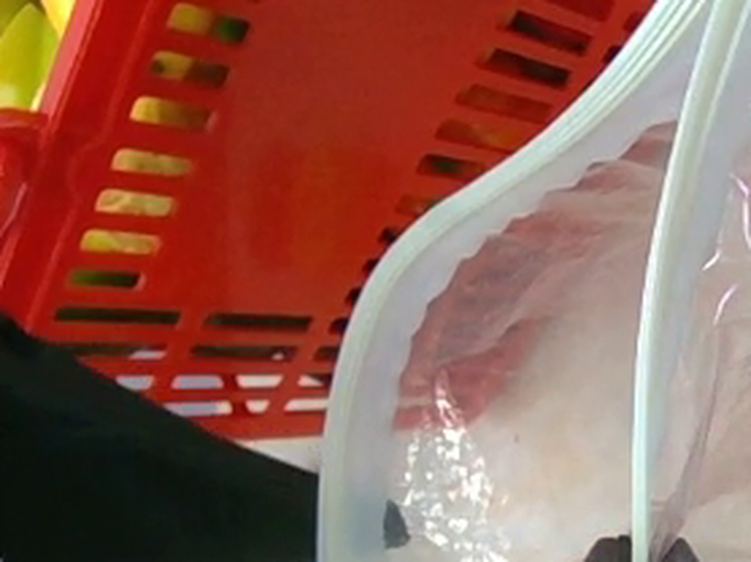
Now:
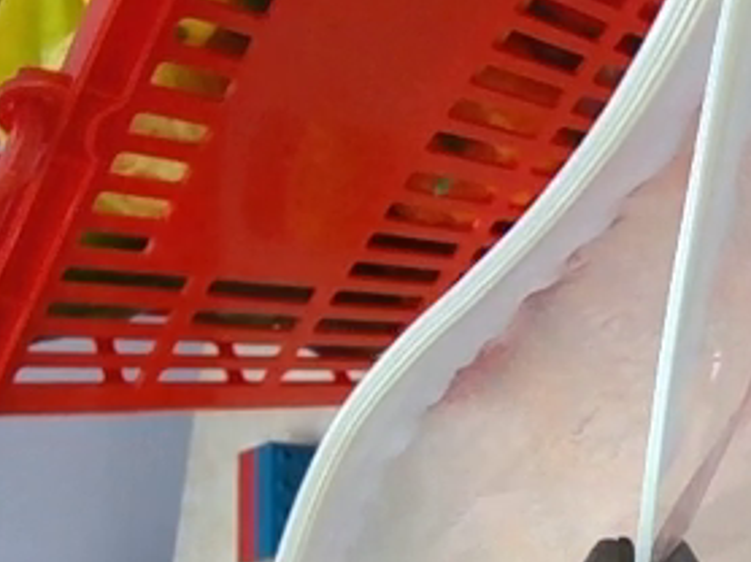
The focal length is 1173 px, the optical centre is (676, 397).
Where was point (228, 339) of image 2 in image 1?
[230, 371]
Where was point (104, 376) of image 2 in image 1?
hidden
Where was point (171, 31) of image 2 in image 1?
[146, 65]
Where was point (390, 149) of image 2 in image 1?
[380, 174]
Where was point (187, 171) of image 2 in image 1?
[174, 205]
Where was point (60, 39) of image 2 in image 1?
[45, 79]
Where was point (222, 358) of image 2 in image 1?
[226, 390]
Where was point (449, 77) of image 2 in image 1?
[435, 97]
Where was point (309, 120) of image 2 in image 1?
[294, 148]
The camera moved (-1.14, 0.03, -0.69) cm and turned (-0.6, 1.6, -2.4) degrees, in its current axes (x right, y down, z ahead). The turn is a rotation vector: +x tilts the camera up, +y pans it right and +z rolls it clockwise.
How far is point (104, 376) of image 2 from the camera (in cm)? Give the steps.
In image 1: hidden, so can't triangulate
Depth by eye ≈ 42.0 cm
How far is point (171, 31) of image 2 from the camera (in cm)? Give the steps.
In image 1: (146, 65)
Lens distortion: small
With the camera's turn undone = (146, 65) rotated by (0.6, -1.6, 2.4) degrees = (119, 24)
Parallax in x = 119 - 171 = -52 px
Pixels from centre = 119 - 676 = -557 px
Depth = (focal length · move right - pixels from centre · move ahead) / parallax = (1173 · (-1.14) - (-557) · (-0.69)) / (-52) = (-1337.22 - 384.33) / (-52) = -1721.55 / (-52) = 33.1 cm
